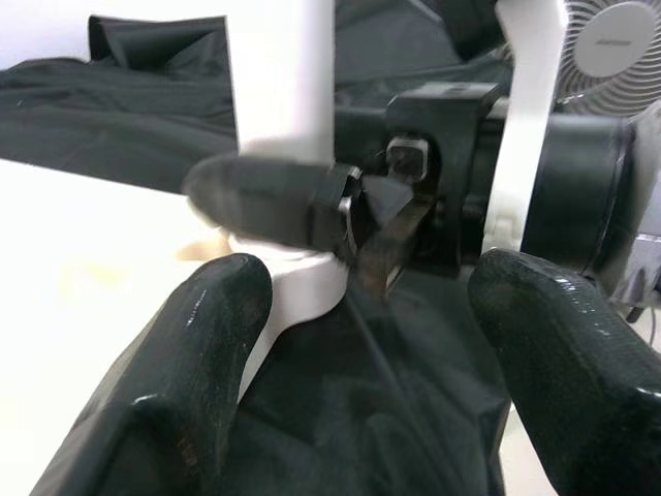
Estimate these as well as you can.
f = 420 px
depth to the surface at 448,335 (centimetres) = 20.3
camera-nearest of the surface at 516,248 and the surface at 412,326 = surface at 516,248
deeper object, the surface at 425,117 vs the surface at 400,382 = surface at 400,382
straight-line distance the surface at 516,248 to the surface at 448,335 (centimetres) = 10.8
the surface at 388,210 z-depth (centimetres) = 11.1
